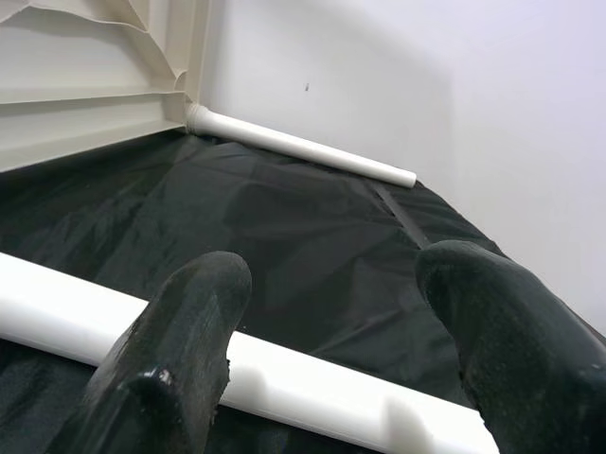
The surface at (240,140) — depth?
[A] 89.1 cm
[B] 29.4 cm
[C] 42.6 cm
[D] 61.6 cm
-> [D]
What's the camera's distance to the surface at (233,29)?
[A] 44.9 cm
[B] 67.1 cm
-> [B]
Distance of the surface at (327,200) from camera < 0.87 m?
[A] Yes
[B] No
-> [A]
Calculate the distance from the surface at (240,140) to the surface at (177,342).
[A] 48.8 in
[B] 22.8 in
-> [B]
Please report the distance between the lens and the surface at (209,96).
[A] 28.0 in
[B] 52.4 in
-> [A]
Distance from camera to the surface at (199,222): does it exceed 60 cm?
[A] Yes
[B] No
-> [B]
